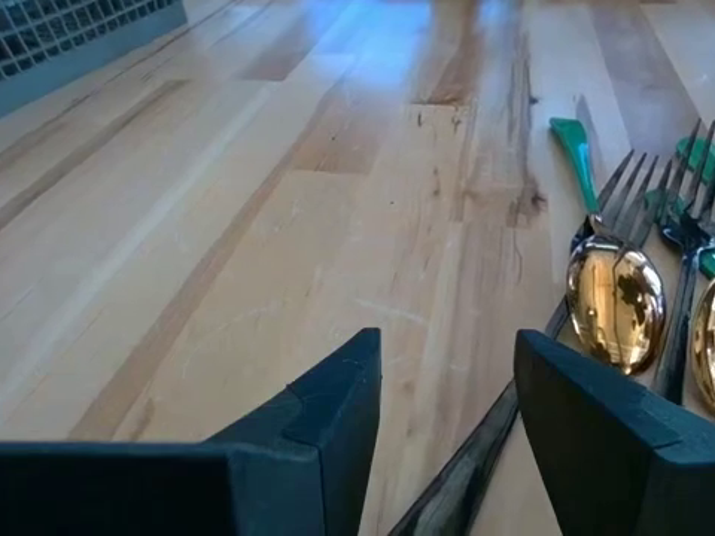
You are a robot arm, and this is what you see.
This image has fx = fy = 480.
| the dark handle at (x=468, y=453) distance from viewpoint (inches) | 5.3 |
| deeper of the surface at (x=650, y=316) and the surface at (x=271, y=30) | surface at (x=271, y=30) |
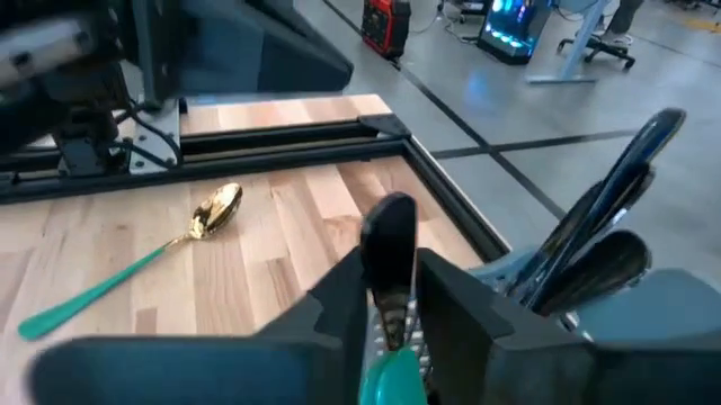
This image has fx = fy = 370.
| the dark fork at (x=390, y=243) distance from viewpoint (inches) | 3.7 |
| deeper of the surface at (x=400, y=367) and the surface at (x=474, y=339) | surface at (x=400, y=367) |
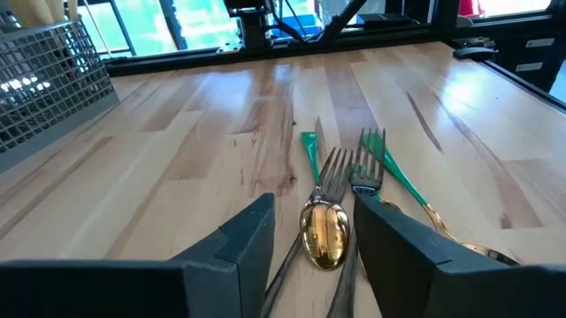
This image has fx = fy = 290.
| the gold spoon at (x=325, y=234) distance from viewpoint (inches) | 7.5 |
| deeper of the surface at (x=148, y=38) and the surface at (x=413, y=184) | surface at (x=148, y=38) |
